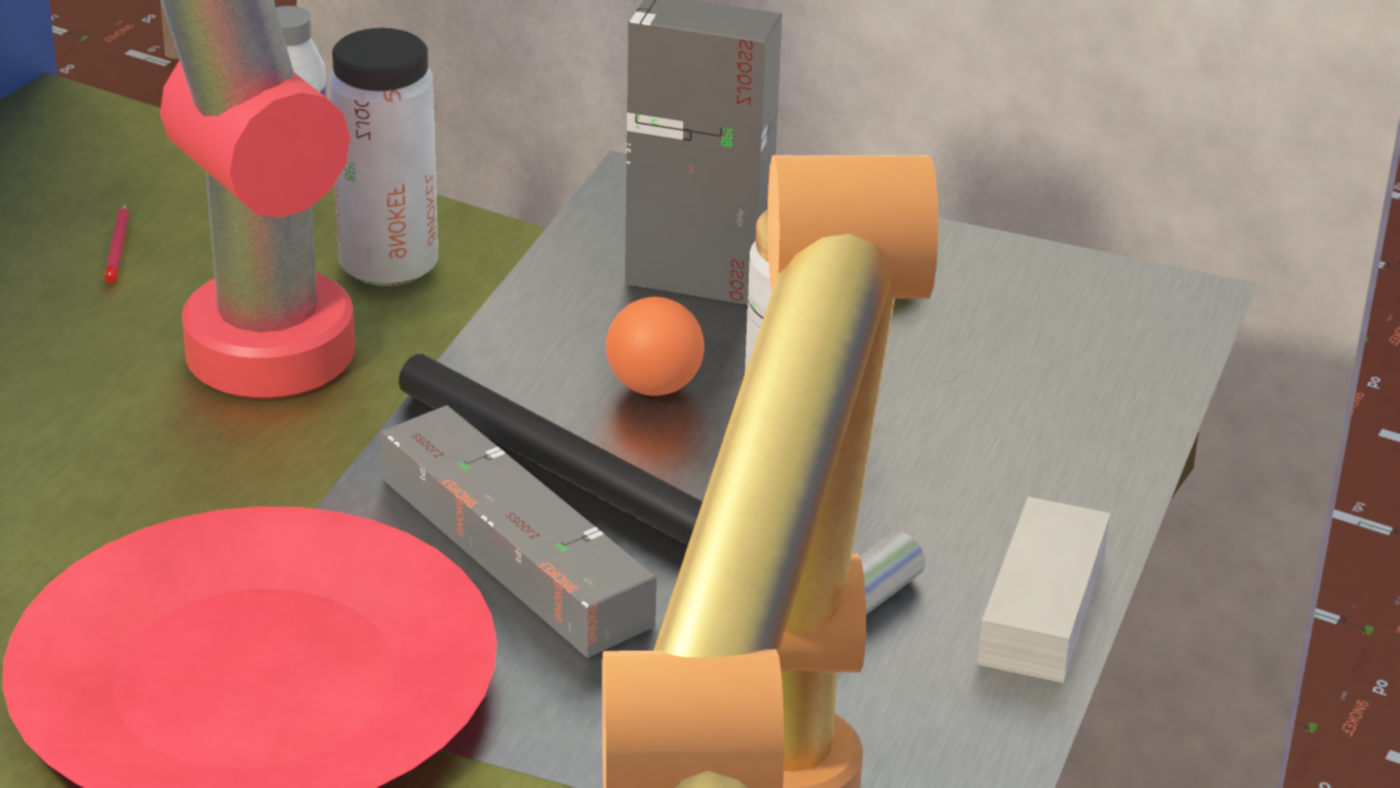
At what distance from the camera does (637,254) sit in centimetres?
175.5

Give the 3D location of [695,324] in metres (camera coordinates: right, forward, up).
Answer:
(-0.003, 1.651, 0.040)

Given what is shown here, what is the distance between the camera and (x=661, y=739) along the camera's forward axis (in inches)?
37.07

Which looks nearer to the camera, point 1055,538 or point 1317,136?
point 1055,538

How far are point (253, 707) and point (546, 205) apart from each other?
0.88 meters

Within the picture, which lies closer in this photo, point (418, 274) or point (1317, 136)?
point (418, 274)

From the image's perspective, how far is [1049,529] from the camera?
4.994ft

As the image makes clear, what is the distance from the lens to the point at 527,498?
1.52 m

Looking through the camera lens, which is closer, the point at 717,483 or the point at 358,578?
the point at 717,483

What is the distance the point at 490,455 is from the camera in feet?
5.11

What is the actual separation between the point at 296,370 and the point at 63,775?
13.22 inches

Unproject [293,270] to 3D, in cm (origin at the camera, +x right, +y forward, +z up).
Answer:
(-23.2, 163.8, 7.0)

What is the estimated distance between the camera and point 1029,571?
4.893 feet

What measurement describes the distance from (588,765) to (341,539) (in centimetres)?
20.9

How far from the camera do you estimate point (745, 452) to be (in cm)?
100.5

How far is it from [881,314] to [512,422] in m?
0.57

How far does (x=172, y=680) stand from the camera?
1.44 metres
